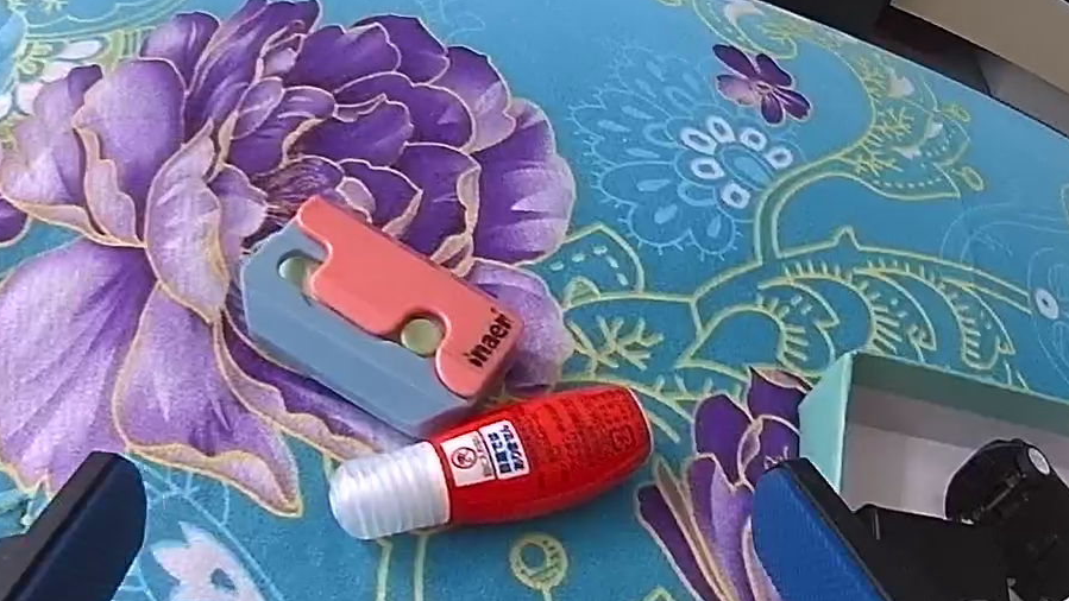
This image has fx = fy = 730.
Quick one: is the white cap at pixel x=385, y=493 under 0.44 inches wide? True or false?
false
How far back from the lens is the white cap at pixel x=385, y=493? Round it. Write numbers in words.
six inches
